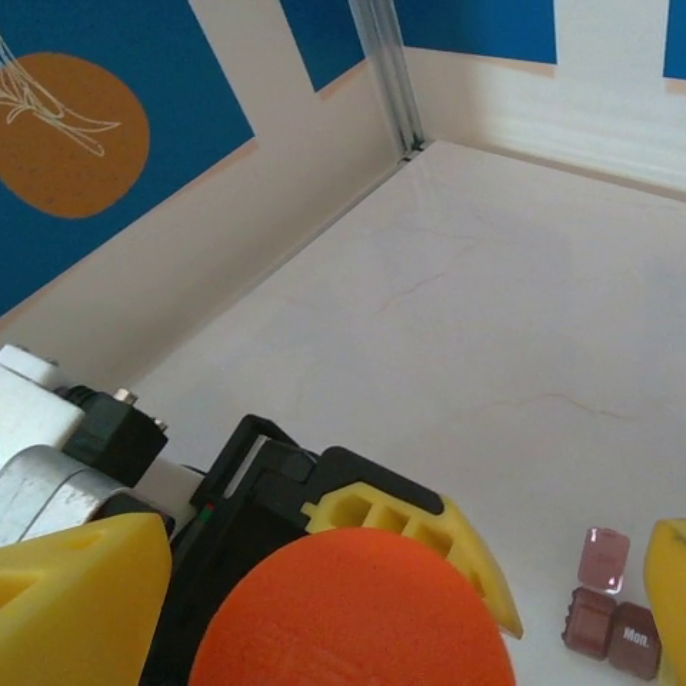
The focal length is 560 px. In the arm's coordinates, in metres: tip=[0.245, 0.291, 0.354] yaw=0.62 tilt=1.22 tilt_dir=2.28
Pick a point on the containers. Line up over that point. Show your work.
Containers: pixel (612, 626)
Where the gripper would land: (406, 543)
Error right in the picture ≈ 0.057 m
Error up in the picture ≈ 0.069 m (as if seen from straight overhead; perspective puts the point's pixel below the landing spot)
Picture right, in the arm's axes = (cos(yaw), sin(yaw)) = (cos(0.62), sin(0.62)) = (0.814, 0.581)
Picture up, in the arm's axes = (-sin(yaw), cos(yaw)) = (-0.581, 0.814)
Move = error right × picture right + error up × picture up = 0.057 × (0.814, 0.581) + 0.069 × (-0.581, 0.814) = (0.006, 0.089) m
New position = tip + move = (0.245, 0.291) + (0.006, 0.089) = (0.251, 0.380) m
Length of the move = √(0.006² + 0.089²) = 0.089 m
Lined up to begin with (within 0.02 m)? 0.089 ≥ 0.02, so no
